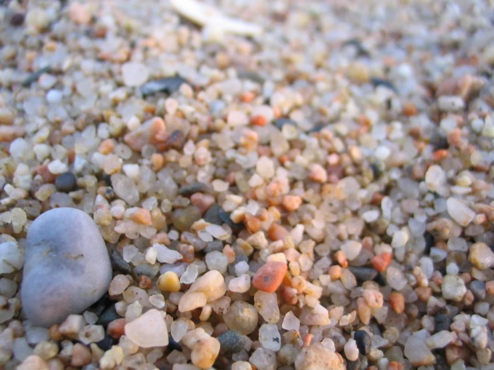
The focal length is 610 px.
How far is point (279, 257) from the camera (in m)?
0.080
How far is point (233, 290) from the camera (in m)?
0.077
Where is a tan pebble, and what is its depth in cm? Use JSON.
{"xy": [202, 347], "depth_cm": 7.1}
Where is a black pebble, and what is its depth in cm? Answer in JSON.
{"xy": [162, 85], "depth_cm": 9.8}
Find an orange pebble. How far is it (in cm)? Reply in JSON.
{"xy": [269, 276], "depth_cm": 7.7}
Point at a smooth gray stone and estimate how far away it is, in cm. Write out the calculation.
Position in the image: (63, 266)
Endpoints: (49, 325), (77, 209)
Span in pixels = sqrt((77 - 49)^2 + (325 - 209)^2) = 119 px
Physical span: about 1.4 cm
Depth = focal length * physical span / span in pixels = 610 * 1.4 / 119 = 7.2 cm
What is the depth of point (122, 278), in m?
0.076
